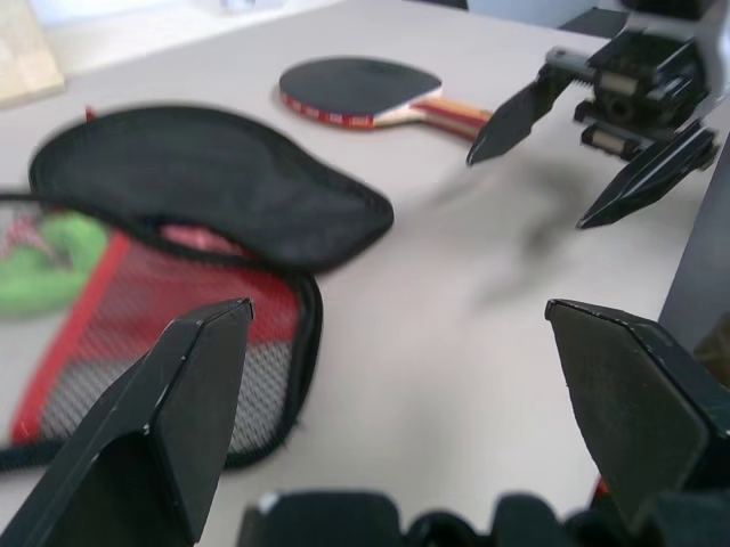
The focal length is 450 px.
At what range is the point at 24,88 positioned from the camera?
1.413ft

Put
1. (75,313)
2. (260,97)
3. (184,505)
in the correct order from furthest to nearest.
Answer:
(260,97) → (75,313) → (184,505)

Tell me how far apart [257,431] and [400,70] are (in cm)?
42.1

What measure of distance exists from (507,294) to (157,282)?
188mm

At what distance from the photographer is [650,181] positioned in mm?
199

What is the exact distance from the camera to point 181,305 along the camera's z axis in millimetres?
228

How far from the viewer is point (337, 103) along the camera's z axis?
1.340ft

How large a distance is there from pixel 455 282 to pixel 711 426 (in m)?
0.194

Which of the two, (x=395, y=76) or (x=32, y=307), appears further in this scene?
(x=395, y=76)

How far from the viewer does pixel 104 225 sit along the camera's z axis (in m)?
0.269

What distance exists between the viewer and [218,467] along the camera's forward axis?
0.079 m

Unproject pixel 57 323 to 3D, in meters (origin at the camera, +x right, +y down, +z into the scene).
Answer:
(-0.153, 0.024, 0.220)

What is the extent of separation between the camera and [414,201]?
308 millimetres

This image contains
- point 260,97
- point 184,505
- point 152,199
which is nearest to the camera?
point 184,505

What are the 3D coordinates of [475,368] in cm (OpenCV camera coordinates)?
(5.0, 4.4, 21.0)

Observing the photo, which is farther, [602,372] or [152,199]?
[152,199]

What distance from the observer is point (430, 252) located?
271mm

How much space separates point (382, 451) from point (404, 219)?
15.7 centimetres

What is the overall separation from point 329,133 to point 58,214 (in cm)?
20.7

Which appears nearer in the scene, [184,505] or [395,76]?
[184,505]

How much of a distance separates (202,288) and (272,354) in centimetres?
5.9

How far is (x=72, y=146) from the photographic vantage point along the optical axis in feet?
1.131

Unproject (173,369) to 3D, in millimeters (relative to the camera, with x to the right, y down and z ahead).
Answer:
(-29, 14, 67)
